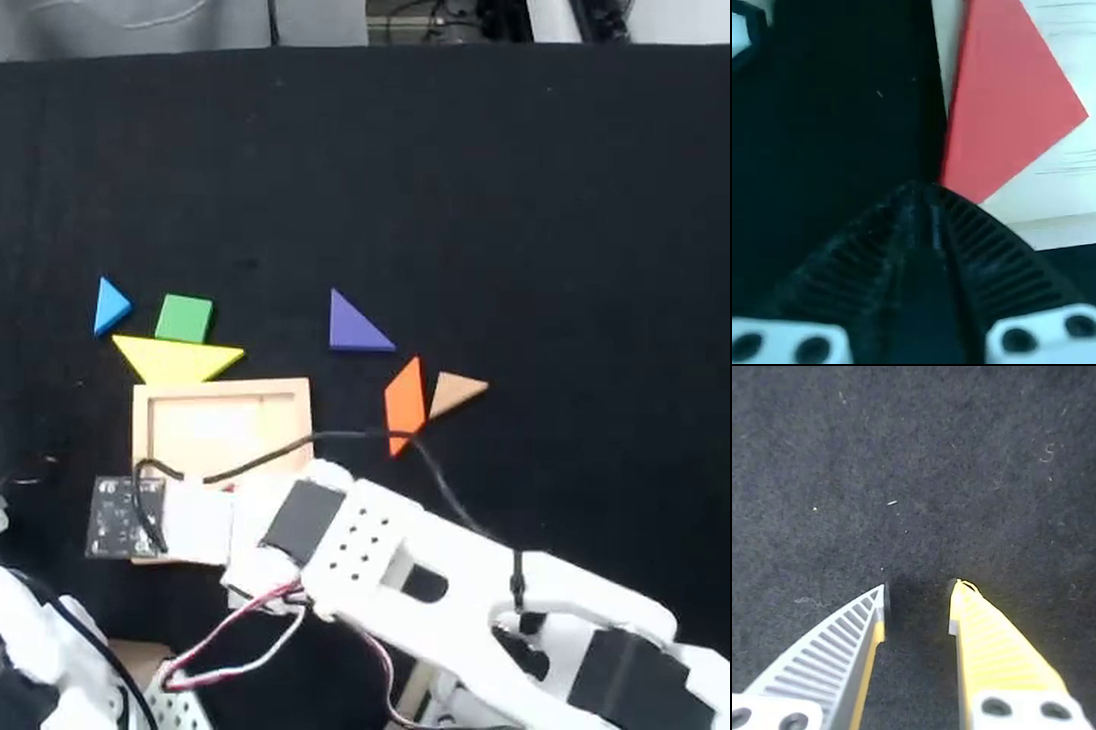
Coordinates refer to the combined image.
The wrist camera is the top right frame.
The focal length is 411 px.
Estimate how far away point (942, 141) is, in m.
0.151
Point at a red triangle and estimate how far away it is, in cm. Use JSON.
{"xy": [1007, 84], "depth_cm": 14.2}
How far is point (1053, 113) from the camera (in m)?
0.148
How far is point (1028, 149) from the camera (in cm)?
15.0
